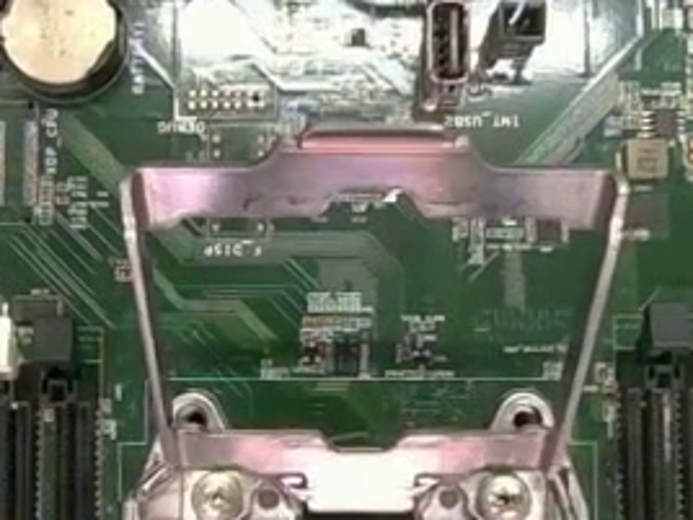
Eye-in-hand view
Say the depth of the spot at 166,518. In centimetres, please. 16.6 centimetres.
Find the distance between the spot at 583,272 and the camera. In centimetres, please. 17.5 centimetres.
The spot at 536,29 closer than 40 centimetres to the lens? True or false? True.
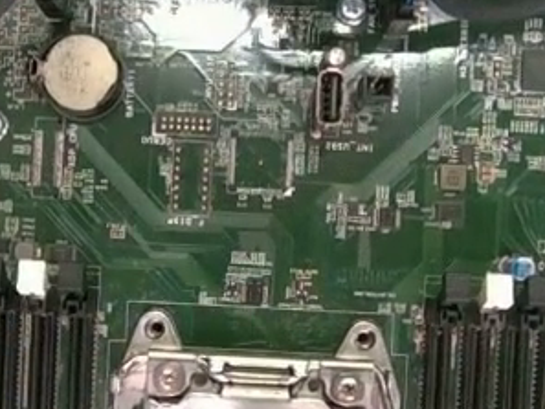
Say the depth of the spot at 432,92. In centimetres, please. 20.1 centimetres.
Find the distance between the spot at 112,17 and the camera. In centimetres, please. 19.8 centimetres.
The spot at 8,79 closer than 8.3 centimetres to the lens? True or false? False.
